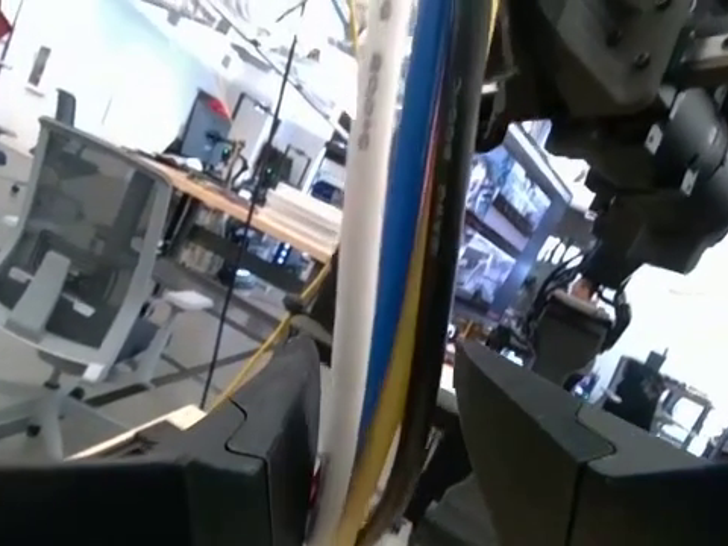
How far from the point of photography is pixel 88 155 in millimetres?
1437

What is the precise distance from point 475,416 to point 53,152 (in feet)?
5.578

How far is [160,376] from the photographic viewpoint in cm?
245.5

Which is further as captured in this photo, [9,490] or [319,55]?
[319,55]

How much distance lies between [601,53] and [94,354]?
5.197 ft

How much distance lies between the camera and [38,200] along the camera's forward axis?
4.809ft

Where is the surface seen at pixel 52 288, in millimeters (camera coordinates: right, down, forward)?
(-931, 48, 1428)

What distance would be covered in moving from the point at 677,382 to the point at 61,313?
4069mm

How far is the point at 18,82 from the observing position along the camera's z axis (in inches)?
149.35

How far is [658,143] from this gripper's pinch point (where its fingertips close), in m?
0.175

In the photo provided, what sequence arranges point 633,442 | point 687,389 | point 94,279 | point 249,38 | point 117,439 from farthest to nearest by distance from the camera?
point 249,38
point 687,389
point 94,279
point 117,439
point 633,442

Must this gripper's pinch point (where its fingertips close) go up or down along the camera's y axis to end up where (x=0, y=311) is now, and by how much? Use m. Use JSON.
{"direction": "down", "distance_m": 0.097}

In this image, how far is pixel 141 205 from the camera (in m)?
1.448

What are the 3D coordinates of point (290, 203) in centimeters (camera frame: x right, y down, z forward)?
(-34.6, -32.2, 229.6)

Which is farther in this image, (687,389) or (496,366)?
(687,389)

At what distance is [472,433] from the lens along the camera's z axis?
0.307 ft

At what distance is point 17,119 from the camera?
148.23 inches

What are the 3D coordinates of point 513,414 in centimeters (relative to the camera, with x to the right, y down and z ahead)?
(2.3, 2.2, 7.7)

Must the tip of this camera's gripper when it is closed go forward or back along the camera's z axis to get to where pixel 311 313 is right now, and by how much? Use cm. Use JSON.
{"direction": "forward", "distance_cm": 86.2}

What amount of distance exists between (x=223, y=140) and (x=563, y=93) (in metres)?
3.995

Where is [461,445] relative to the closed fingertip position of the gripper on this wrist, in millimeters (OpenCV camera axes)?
(163, 279, 743)

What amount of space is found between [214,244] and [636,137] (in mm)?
3122

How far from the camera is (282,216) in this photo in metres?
2.310

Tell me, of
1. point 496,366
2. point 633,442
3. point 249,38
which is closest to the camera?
point 633,442

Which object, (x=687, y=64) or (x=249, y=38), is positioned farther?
(x=249, y=38)

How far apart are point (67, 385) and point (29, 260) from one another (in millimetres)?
579

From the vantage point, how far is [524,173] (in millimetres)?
1098
